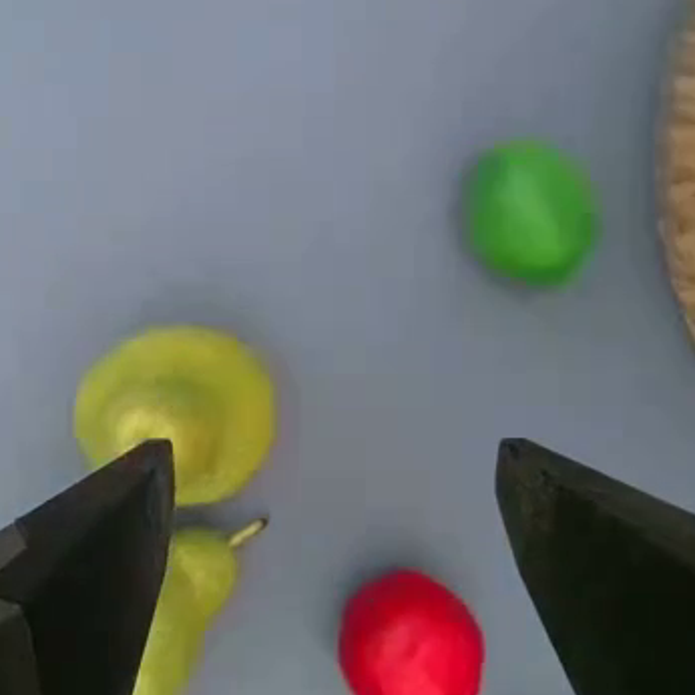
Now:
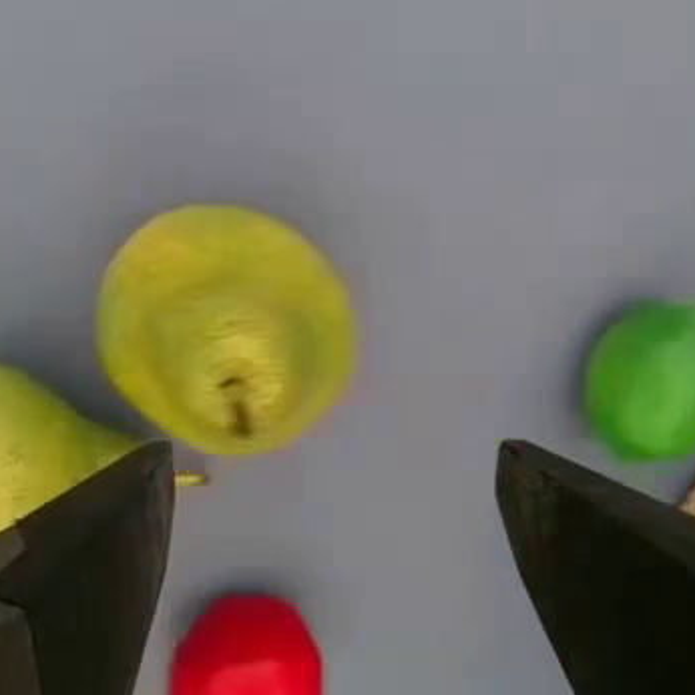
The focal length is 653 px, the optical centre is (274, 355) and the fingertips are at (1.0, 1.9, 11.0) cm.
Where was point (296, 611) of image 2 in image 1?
[422, 570]
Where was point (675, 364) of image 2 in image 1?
[521, 196]
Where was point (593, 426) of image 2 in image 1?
[499, 269]
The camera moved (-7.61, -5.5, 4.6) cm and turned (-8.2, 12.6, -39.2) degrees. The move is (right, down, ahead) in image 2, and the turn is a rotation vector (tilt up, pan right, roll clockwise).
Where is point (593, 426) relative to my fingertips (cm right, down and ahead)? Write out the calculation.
In image 1: (499, 269)
Lens distortion: small
Corrected for the turn = (499, 269) rotated by (8.2, -12.6, 39.2) degrees = (393, 297)
Parallax in x = 393 − 593 = -200 px
Pixels from centre = 393 − 274 = 119 px
Depth = (focal length × move right − pixels from centre × move ahead) / parallax = (653 × (-7.61) − 119 × 4.6) / (-200) = (-4969.33 − 547.4) / (-200) = -5516.73 / (-200) = 27.6 cm
Right of the camera = (x − centre x) × depth / focal length = (593 − 274) × 27.6 / 653 = 13.5 cm
Down from the camera = (y − centre y) × depth / focal length = (426 − 355) × 27.6 / 653 = 3.0 cm
Offset = (right, down, depth) − fingertips = (13.5, 3.0, 27.6) − (1.0, 1.9, 11.0) = (12.5, 1.1, 16.6) cm
Would closing now pinch that exact spot? no
